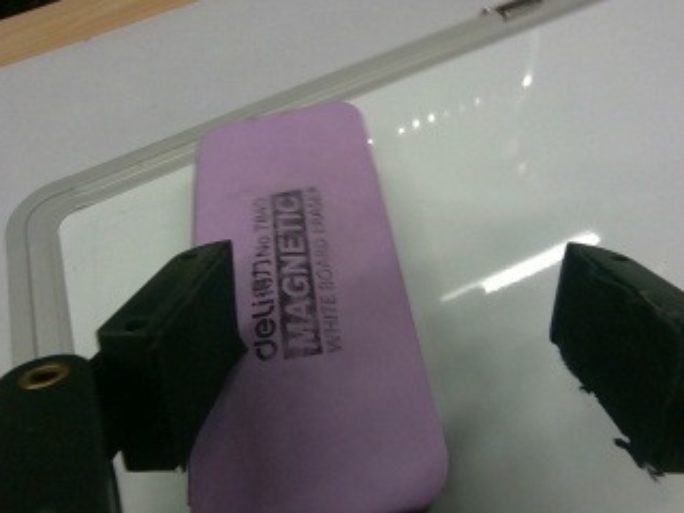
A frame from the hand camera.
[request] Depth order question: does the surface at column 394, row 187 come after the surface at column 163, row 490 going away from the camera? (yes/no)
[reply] Yes
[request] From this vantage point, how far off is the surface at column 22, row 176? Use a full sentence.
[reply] Relative to the camera, the surface at column 22, row 176 sits at a depth of 19.8cm.
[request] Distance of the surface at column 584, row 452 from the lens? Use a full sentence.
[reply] As far as I can tell, the surface at column 584, row 452 is 11.0cm from the camera.
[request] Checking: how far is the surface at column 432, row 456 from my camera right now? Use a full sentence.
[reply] The camera sees the surface at column 432, row 456 at a depth of 8.7cm.
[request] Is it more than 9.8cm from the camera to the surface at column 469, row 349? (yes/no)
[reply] Yes
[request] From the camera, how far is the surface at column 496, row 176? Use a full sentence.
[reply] Measured from the camera, the surface at column 496, row 176 is 15.5cm away.
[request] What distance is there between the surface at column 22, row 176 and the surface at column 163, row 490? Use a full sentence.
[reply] In the real scene, the surface at column 22, row 176 and the surface at column 163, row 490 are separated by 16.1cm, point to point.
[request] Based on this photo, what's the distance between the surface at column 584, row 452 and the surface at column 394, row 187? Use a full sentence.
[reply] The distance of the surface at column 584, row 452 from the surface at column 394, row 187 is about 9.5cm.
